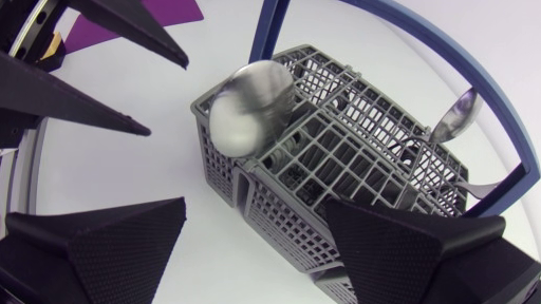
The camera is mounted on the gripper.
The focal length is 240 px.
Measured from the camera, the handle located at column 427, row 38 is 8.3 cm away.
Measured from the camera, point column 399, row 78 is 45.7 cm away.
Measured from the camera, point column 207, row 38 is 41.9 cm away.
